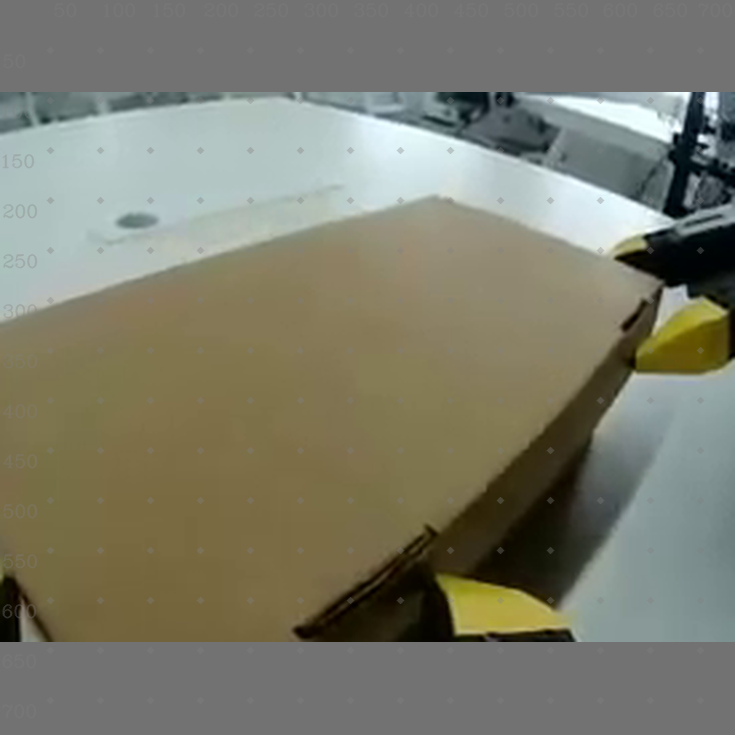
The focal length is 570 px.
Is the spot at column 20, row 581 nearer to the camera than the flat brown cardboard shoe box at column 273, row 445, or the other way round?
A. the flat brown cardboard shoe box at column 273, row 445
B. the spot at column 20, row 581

B

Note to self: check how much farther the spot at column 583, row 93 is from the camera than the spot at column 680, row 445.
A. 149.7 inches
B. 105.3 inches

A

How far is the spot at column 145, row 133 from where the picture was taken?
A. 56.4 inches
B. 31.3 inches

B

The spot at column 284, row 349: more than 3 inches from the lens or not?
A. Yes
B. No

A

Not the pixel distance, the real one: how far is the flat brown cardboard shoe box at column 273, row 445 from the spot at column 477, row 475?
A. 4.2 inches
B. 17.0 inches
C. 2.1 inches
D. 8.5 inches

C

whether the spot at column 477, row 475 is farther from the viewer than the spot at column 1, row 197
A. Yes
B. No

B

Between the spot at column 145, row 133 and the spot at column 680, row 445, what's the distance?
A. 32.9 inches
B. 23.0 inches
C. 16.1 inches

A

